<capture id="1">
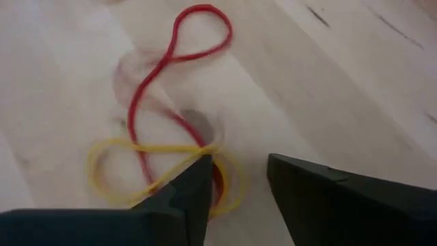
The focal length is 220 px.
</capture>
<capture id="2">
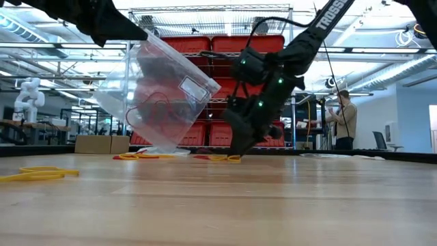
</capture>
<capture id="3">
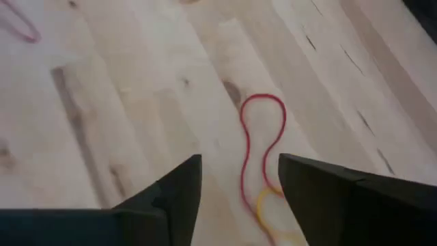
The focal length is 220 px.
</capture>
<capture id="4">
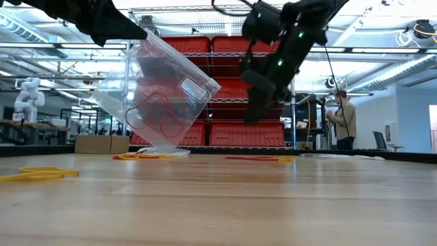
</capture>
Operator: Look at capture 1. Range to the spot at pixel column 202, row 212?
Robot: 83 mm from the camera.
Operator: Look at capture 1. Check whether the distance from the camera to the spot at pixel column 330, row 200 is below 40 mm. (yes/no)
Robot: No.
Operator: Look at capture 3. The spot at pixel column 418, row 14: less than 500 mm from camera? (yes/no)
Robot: Yes.
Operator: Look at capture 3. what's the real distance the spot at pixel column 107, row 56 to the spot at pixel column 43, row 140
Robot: I'd say 88 mm.
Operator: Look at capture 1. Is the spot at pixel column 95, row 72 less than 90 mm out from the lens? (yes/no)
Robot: No.
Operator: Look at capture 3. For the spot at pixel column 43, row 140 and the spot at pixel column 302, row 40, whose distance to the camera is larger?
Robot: That's the spot at pixel column 302, row 40.
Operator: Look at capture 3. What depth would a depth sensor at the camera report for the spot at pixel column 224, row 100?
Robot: 197 mm or so.
